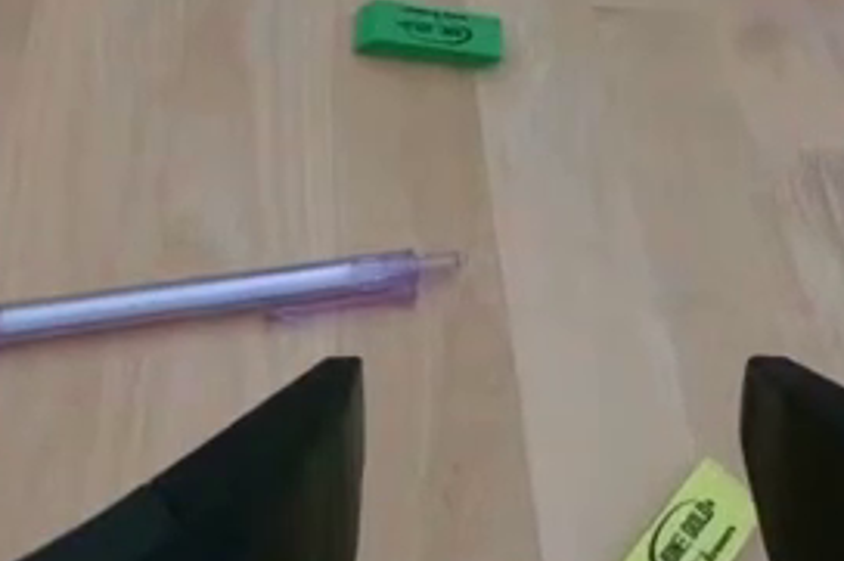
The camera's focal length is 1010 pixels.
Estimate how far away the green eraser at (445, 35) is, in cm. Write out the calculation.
Actual size ≈ 4.7 cm
Edges: (359, 24), (501, 43)
Size in pixels = sqrt((501 - 359)^2 + (43 - 24)^2) = 143 px
Depth = focal length * actual size / size in pixels = 1010 * 4.7 / 143 = 33.2 cm
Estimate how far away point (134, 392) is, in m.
0.244
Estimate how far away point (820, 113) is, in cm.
35.2
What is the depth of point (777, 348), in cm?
28.7
